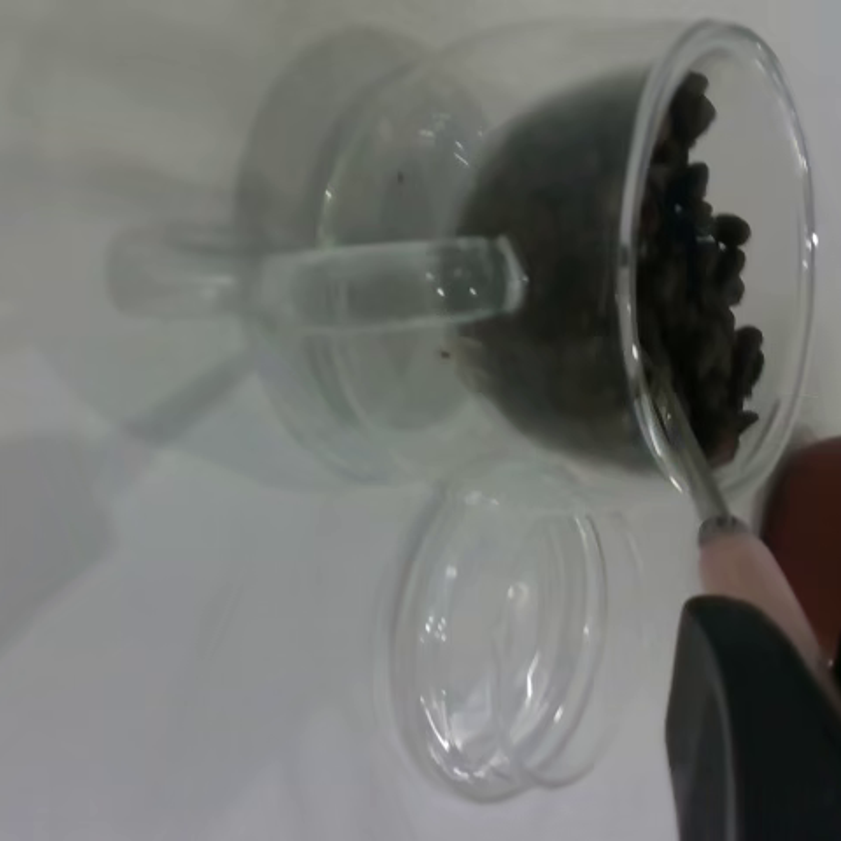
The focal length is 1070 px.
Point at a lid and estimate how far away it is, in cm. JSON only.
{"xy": [515, 629], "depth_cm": 29.9}
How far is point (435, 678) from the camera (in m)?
0.273
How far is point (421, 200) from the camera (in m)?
0.249
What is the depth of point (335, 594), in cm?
24.3
